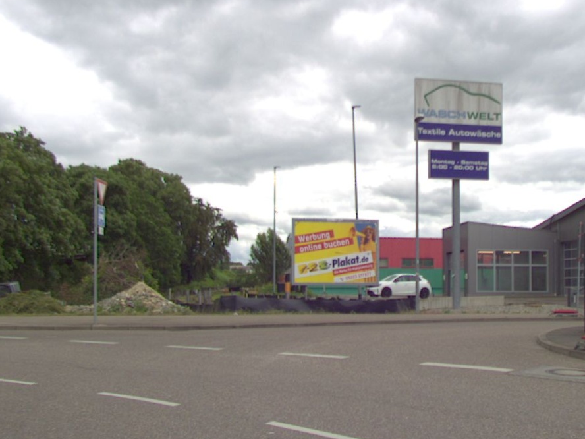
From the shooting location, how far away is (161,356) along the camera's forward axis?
39.6 ft

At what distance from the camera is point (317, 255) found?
28263mm

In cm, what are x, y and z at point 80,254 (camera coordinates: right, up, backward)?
(-2110, -353, -6774)

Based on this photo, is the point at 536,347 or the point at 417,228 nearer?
the point at 536,347

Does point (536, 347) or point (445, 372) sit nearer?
point (445, 372)

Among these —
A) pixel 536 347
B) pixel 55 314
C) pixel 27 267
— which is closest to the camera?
pixel 536 347

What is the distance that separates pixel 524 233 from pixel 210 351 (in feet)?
135

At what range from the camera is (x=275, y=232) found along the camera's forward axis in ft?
214

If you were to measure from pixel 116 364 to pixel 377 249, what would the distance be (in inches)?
731

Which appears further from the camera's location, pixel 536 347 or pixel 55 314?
pixel 55 314

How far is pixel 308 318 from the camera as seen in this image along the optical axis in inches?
945

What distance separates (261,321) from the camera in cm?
2206

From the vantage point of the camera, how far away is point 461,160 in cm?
2844

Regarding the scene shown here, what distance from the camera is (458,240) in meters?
28.3

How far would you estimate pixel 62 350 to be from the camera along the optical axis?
13.8 m

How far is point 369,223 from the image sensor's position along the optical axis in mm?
28539

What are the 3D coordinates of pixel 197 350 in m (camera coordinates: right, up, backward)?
(-1.85, -2.51, -12.95)

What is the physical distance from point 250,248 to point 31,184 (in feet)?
66.8

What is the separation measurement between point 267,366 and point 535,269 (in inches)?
1953

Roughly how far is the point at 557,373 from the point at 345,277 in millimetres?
19971

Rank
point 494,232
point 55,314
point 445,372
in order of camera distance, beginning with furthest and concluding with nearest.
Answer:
1. point 494,232
2. point 55,314
3. point 445,372

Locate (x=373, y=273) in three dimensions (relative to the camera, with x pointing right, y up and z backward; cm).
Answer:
(357, -228, -2835)

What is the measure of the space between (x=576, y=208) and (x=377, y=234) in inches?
956
